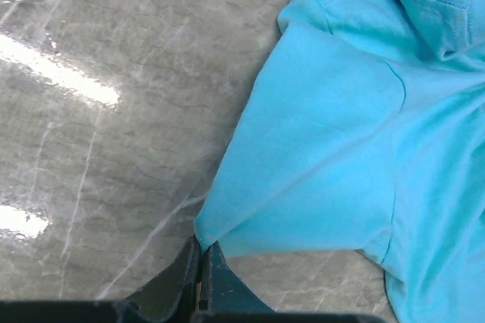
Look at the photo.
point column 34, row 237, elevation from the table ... 0mm.
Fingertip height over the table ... 55mm.
